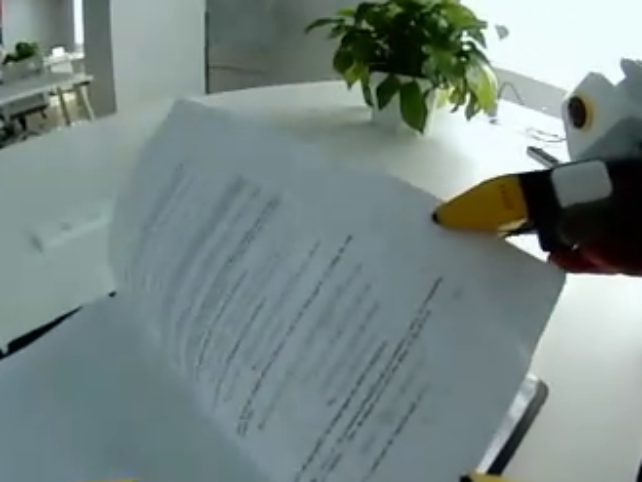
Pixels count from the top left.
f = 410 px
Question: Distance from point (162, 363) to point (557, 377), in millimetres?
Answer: I get 301mm.

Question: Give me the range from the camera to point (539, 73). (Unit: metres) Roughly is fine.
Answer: About 1.97m from the camera.

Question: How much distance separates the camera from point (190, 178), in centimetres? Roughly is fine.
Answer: The depth is 29cm.

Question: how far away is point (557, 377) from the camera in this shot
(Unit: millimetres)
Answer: 280mm, roughly.

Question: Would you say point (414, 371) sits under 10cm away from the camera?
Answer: no

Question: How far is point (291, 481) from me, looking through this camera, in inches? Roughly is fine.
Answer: About 7in.

